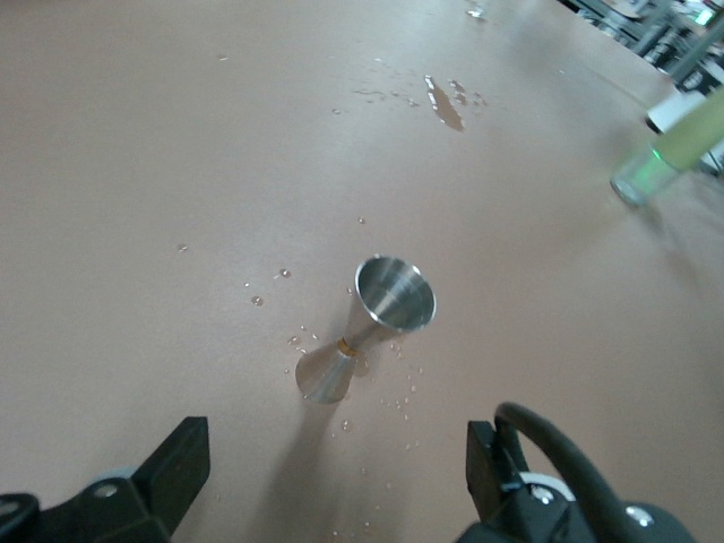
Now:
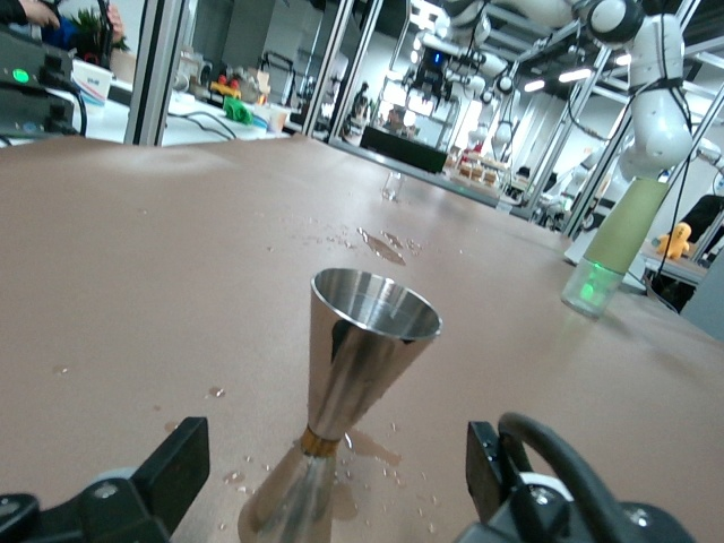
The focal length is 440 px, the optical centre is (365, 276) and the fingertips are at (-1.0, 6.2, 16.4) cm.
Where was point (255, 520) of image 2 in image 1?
[305, 375]
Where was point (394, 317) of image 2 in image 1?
[401, 310]
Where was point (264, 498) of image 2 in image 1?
[312, 362]
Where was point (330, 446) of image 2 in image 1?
[355, 352]
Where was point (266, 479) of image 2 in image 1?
[314, 349]
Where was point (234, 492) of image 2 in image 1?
[294, 350]
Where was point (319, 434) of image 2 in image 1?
[349, 345]
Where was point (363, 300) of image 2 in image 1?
[385, 296]
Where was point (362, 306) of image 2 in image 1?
[383, 301]
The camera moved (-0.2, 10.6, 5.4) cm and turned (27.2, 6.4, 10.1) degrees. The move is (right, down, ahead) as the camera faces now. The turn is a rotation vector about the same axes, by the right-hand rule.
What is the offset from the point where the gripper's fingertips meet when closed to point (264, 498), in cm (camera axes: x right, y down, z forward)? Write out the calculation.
In image 1: (312, 362)
Lens distortion: small
Without the rotation = (312, 362) rotated by (-27.2, -6.4, -10.1) degrees = (283, 644)
Shift in y = 644 − 498 = 146 px
Pixels from centre = 644 − 276 = 368 px
Depth = (focal length × move down − pixels from centre × move ahead) ÷ shift = (440 × 10.6 − 368 × 5.4) ÷ 146 = (4664 − 1987.2) ÷ 146 = 2676.8 ÷ 146 = 18.3 cm
Right of the camera = (x − centre x) × depth ÷ focal length = (264 − 365) × 18.3 ÷ 440 = -4.2 cm
Down from the camera = (y − centre y) × depth ÷ focal length = (498 − 276) × 18.3 ÷ 440 = 9.2 cm
Offset = (right, down, depth) − fingertips = (-4.2, 9.2, 18.3) − (-1.0, 6.2, 16.4) = (-3.2, 3.0, 1.9) cm
Is that point where the fingertips would close? no
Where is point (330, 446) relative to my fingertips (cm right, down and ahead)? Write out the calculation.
In image 1: (355, 352)
Lens distortion: small
Without the rotation = (355, 352) rotated by (-27.2, -6.4, -10.1) degrees = (335, 614)
Shift in y = 614 − 446 = 168 px
Pixels from centre = 614 − 276 = 338 px
Depth = (focal length × move down − pixels from centre × move ahead) ÷ shift = (440 × 10.6 − 338 × 5.4) ÷ 168 = (4664 − 1825.2) ÷ 168 = 2838.8 ÷ 168 = 16.9 cm
Right of the camera = (x − centre x) × depth ÷ focal length = (330 − 365) × 16.9 ÷ 440 = -1.3 cm
Down from the camera = (y − centre y) × depth ÷ focal length = (446 − 276) × 16.9 ÷ 440 = 6.5 cm
Offset = (right, down, depth) − fingertips = (-1.3, 6.5, 16.9) − (-1.0, 6.2, 16.4) = (-0.3, 0.3, 0.5) cm
Is that point where the fingertips would close? yes
